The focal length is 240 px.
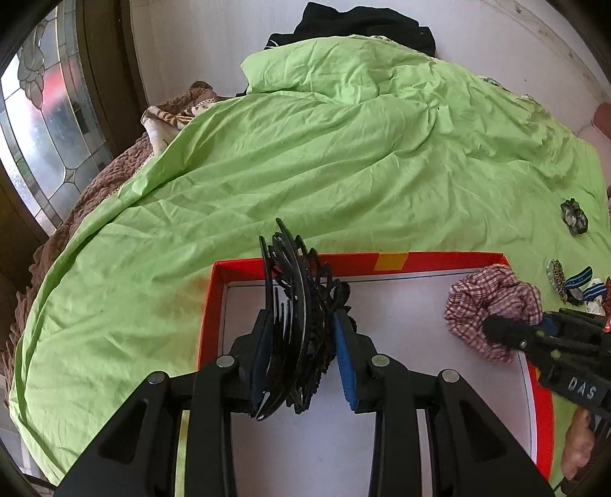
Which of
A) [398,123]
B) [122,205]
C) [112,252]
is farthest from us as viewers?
[398,123]

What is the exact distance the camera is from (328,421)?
0.372ft

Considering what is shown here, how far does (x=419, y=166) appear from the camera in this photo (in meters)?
0.289

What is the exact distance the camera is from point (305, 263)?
0.432 feet

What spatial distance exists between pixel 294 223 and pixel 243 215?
0.157ft

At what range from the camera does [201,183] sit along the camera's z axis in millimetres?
237

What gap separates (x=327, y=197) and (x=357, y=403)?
20.4cm

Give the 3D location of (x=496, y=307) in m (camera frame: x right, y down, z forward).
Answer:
(0.143, 0.039, 0.128)

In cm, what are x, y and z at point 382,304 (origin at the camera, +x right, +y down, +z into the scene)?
(5.7, 3.5, 16.1)

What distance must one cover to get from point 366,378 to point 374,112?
1.184 feet

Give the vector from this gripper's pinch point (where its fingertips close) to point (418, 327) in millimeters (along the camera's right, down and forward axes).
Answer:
(84, 18, 20)

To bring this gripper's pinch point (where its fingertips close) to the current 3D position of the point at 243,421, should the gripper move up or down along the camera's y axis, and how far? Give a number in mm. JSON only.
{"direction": "down", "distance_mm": 62}

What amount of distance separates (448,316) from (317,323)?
10.8cm

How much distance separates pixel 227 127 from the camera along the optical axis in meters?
0.293

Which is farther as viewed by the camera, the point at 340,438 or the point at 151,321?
the point at 151,321

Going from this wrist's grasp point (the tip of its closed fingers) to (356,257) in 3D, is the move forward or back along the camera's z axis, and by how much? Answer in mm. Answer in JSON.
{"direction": "forward", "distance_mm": 28}

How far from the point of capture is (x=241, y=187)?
0.238 meters

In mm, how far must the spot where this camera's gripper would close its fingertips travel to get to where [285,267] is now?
30

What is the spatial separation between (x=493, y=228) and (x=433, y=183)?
0.105 m

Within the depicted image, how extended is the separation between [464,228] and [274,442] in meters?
0.280

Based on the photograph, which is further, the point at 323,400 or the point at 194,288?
the point at 194,288

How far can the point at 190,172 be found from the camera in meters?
0.247

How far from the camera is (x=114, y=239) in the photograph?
0.567ft

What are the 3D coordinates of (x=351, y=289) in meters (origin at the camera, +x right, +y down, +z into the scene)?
(0.034, 0.025, 0.167)

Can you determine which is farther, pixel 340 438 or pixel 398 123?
pixel 398 123

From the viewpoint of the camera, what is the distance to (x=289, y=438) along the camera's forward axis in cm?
10.5

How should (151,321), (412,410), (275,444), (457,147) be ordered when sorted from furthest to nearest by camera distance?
(457,147), (151,321), (275,444), (412,410)
